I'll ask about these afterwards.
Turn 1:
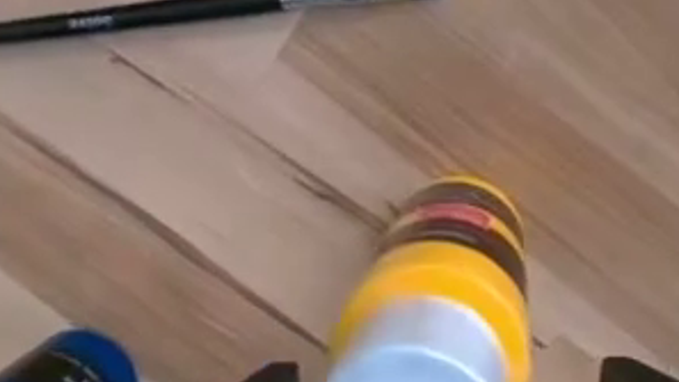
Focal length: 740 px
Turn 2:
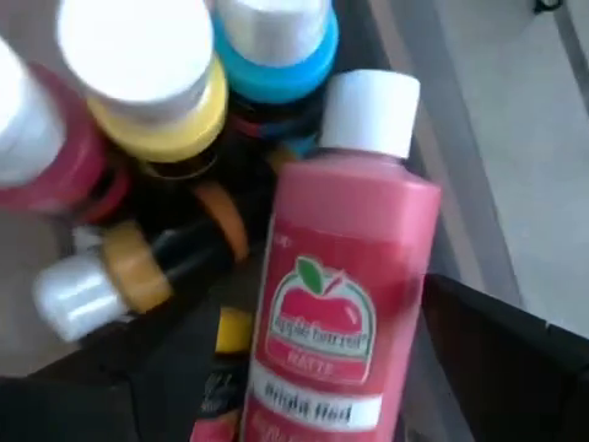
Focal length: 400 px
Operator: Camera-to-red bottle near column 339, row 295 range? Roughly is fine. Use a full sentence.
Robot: The photo places the red bottle near column 339, row 295 at a depth of 10 centimetres.
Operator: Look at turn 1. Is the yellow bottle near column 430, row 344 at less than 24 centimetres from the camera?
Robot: Yes
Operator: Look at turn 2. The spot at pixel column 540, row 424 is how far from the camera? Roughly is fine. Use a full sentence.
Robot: The camera is separated from the spot at pixel column 540, row 424 by 6 centimetres.
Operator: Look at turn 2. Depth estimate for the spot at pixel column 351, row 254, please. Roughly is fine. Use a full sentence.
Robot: Looking through the camera, the spot at pixel column 351, row 254 is about 10 centimetres away.
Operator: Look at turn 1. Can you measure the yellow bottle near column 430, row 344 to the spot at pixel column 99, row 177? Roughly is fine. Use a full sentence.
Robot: The real-world distance between the yellow bottle near column 430, row 344 and the spot at pixel column 99, row 177 is approximately 14 centimetres.
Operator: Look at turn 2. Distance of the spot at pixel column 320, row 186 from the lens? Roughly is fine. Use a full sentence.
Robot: The spot at pixel column 320, row 186 appears at a camera distance of 10 centimetres.
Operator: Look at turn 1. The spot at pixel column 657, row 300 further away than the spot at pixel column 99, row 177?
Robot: No
